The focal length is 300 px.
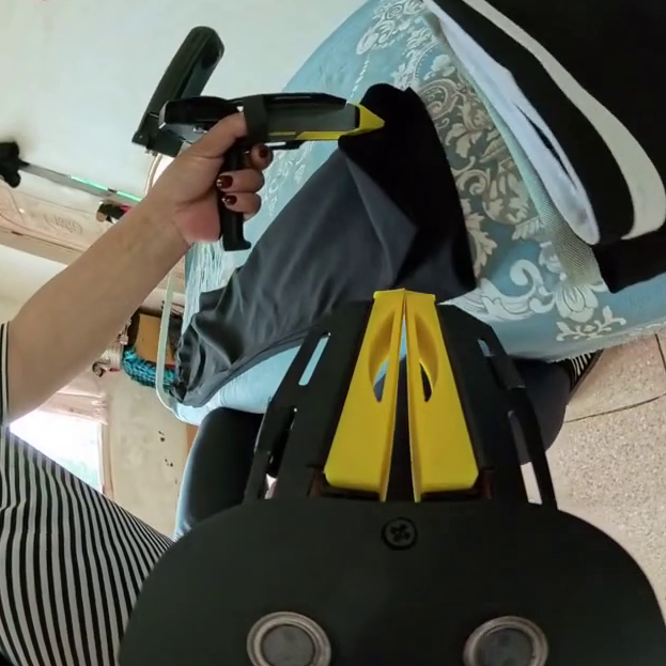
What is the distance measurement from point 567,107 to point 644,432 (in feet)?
3.066

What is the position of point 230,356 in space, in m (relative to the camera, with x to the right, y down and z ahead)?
(-0.270, 0.063, 0.781)

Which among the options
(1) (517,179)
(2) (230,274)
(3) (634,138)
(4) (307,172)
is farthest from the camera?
(2) (230,274)

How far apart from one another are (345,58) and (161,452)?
14.509 feet

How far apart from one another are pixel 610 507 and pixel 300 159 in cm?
133.2

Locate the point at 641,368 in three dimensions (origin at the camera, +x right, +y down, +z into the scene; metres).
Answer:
(0.826, 0.125, 0.526)

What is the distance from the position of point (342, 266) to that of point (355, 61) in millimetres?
630

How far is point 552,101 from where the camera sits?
0.088 m

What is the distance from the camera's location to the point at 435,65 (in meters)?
0.351

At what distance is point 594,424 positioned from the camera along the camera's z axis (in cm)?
63.1

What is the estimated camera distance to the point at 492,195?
0.255m

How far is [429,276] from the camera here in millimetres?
288

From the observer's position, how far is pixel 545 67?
0.088 metres

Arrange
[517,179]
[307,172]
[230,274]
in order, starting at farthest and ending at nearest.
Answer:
1. [230,274]
2. [307,172]
3. [517,179]

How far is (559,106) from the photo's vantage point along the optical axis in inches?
3.39

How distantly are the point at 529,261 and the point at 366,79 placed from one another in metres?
0.603

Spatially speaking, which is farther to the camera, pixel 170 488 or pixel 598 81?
pixel 170 488

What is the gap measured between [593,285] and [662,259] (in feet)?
0.332

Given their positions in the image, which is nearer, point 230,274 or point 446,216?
point 446,216

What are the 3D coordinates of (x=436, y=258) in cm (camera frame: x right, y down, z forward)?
(10.2, -7.5, 28.2)

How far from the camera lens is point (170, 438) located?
3.734m

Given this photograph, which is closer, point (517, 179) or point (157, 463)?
point (517, 179)

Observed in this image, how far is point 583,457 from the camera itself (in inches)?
25.55
